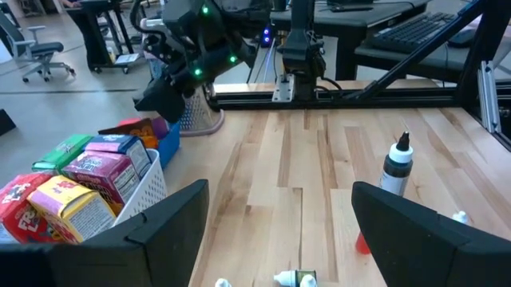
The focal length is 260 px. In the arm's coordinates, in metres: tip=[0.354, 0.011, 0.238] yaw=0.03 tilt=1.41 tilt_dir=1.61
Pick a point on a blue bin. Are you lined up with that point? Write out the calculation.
Blue bin: pixel (169, 143)
Where the gripper would land if it went straight down: below the image
Error right in the image ≈ -0.198 m
Error up in the image ≈ 0.364 m
Image right, in the arm's axes = (cos(yaw), sin(yaw)) = (cos(0.03), sin(0.03)) = (1.000, 0.030)
Image up, in the arm's axes = (-sin(yaw), cos(yaw)) = (-0.030, 1.000)
Move = error right × image right + error up × image up = -0.198 × (1.000, 0.030) + 0.364 × (-0.030, 1.000) = (-0.209, 0.358) m
New position = tip + move = (0.354, 0.011) + (-0.209, 0.358) = (0.145, 0.369) m
Length of the move = √((-0.209)² + 0.358²) = 0.415 m
Lined up (within 0.02 m)? 0.415 ≥ 0.02, so no
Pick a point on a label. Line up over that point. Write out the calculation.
Label: pixel (391, 183)
Where the gripper would land if it went straight down: below the image
Error right in the image ≈ 0.166 m
Error up in the image ≈ 0.202 m
Image right, in the arm's axes = (cos(yaw), sin(yaw)) = (cos(0.03), sin(0.03)) = (1.000, 0.030)
Image up, in the arm's axes = (-sin(yaw), cos(yaw)) = (-0.030, 1.000)
Move = error right × image right + error up × image up = 0.166 × (1.000, 0.030) + 0.202 × (-0.030, 1.000) = (0.160, 0.207) m
New position = tip + move = (0.354, 0.011) + (0.160, 0.207) = (0.514, 0.218) m
Length of the move = √(0.160² + 0.207²) = 0.262 m
Lined up to begin with (within 0.02 m)? 0.262 ≥ 0.02, so no
